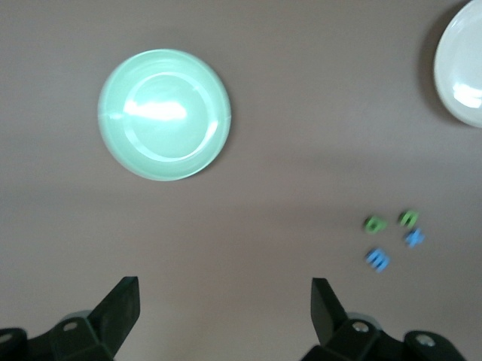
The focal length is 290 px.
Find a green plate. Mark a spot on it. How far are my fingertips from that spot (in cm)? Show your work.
Where the fingertips would meet: at (225, 293), depth ~ 16.4 cm
Green plate: at (164, 109), depth ~ 47.1 cm
Ahead = object depth - fingertip depth = 47.1 - 16.4 = 30.7 cm
Right of the fingertips ~ -11.7 cm
Down from the fingertips ~ -18.2 cm
Straight-line distance = sqrt(ahead**2 + right**2 + down**2) = sqrt(30.7**2 + (-11.7)**2 + (-18.2)**2) = 37.6 cm
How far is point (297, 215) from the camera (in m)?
0.510
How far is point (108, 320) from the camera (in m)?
0.117
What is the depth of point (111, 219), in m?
0.507
